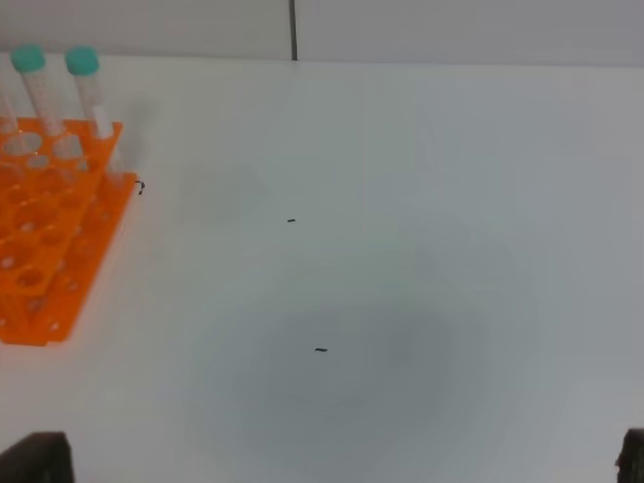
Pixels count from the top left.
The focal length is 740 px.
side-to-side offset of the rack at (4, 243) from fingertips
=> 18.4 centimetres to the left.
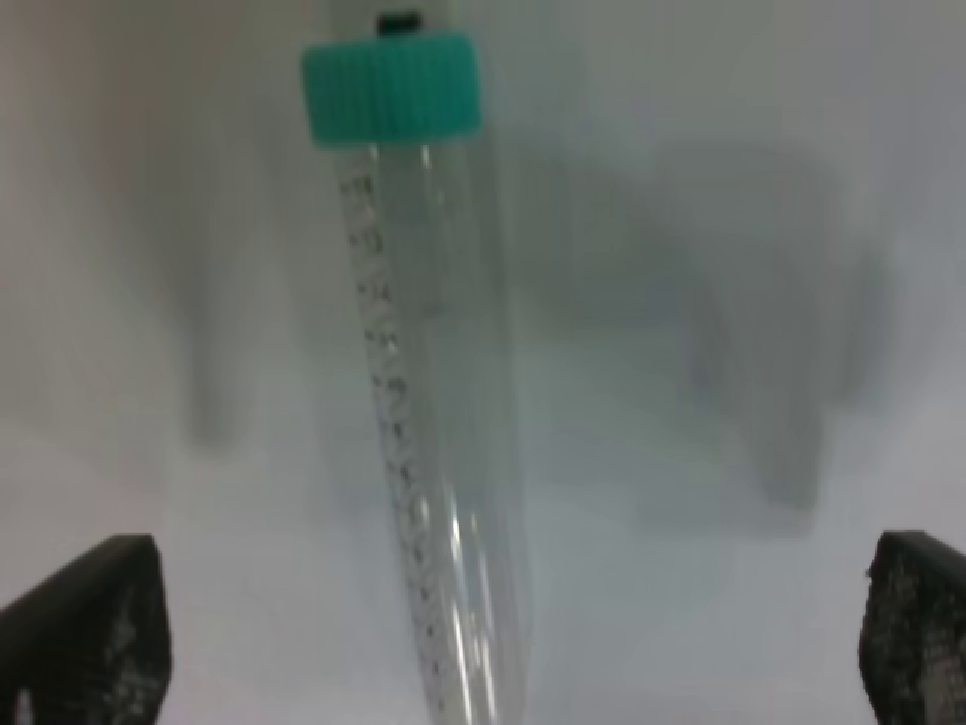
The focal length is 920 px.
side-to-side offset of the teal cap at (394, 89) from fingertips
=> 1.3 centimetres to the left.
